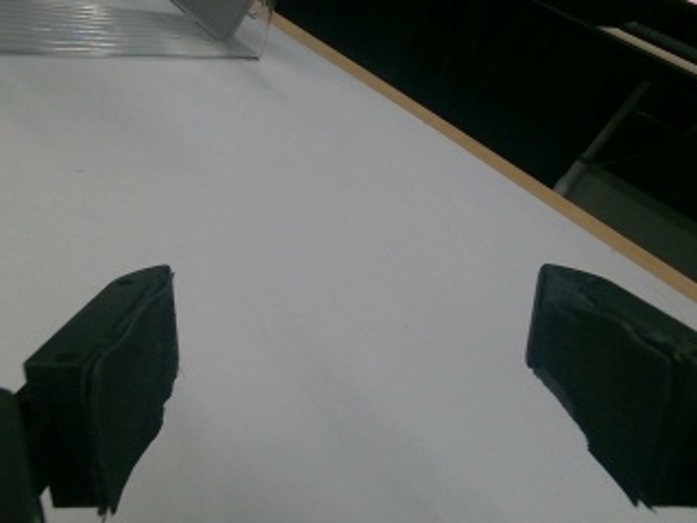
Could you figure out which of the surface at column 506, row 354 and the distant tray at pixel column 70, row 29 is farther away? Reply in plain English. Answer: That would be the distant tray at pixel column 70, row 29.
Between the surface at column 138, row 419 and the surface at column 247, row 256, what's closest to the camera? Reply in plain English. Answer: The surface at column 138, row 419.
From where the camera stands, is the surface at column 604, row 38 or the surface at column 643, row 210 closer? Reply in plain English. Answer: Looks like the surface at column 604, row 38.
The surface at column 626, row 227 vs the surface at column 449, row 260, which is nearer the lens? Reply in plain English. Answer: the surface at column 449, row 260
